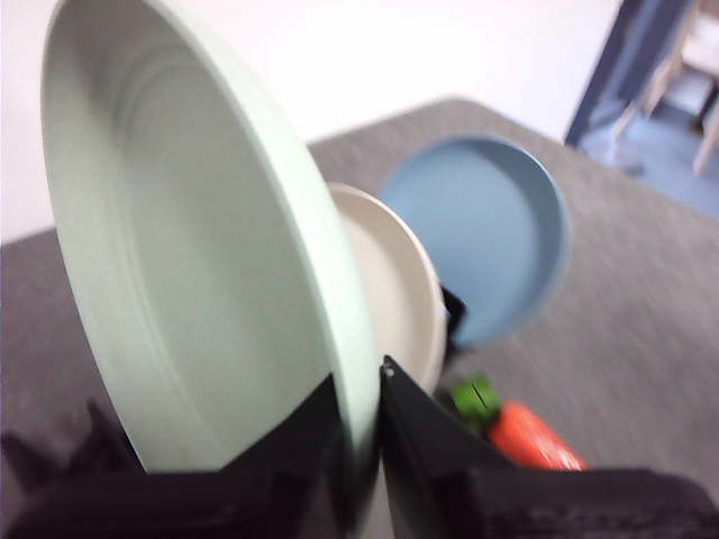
Which is at less depth: the green plate at pixel (192, 258) or the spot at (389, 17)?
The green plate at pixel (192, 258) is nearer.
Work out how far the spot at (64, 85) is from the camera's viewpoint. Round it.
19 centimeters, roughly.
What margin of depth does the spot at (215, 431) have over the spot at (125, 64)? Round it.
5 centimeters behind.
Given the spot at (625, 208) and the spot at (449, 341), return the one farther from the camera.
My answer is the spot at (625, 208).
For this image, determine the depth of the spot at (126, 309). Round it.
That's 24 centimeters.
